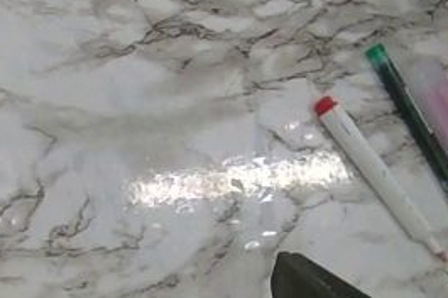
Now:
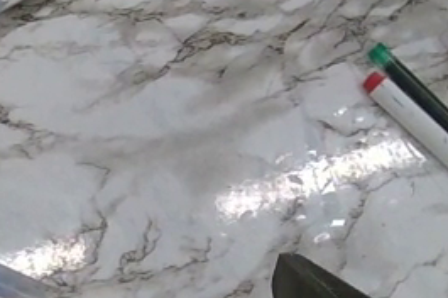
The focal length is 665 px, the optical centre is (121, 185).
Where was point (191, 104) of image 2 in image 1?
[150, 89]
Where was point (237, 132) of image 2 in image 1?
[190, 126]
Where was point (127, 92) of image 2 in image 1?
[88, 64]
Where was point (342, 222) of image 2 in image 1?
[273, 233]
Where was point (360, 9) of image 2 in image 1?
[329, 30]
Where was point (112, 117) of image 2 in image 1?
[68, 86]
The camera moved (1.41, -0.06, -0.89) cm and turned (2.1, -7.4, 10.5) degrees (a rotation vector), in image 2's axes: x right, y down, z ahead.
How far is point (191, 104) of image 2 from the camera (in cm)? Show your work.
Same point in image 1: (150, 89)
Lens distortion: small
Corrected for the turn = (150, 89) rotated by (-2.1, 7.4, -10.5) degrees = (220, 101)
Shift in x = 220 - 191 = 29 px
Pixels from centre = 220 - 121 = 99 px
Depth = (focal length * move right - pixels from centre * move ahead) / shift = (665 * 1.41 - 99 * (-0.89)) / 29 = (937.65 - (-88.11)) / 29 = 1025.76 / 29 = 35.4 cm
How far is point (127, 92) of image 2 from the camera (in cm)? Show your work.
Same point in image 1: (88, 64)
Lens distortion: small
Corrected for the turn = (88, 64) rotated by (-2.1, 7.4, -10.5) degrees = (154, 89)
Shift in x = 154 - 127 = 27 px
Pixels from centre = 154 - 121 = 33 px
Depth = (focal length * move right - pixels from centre * move ahead) / shift = (665 * 1.41 - 33 * (-0.89)) / 27 = (937.65 - (-29.37)) / 27 = 967.02 / 27 = 35.8 cm
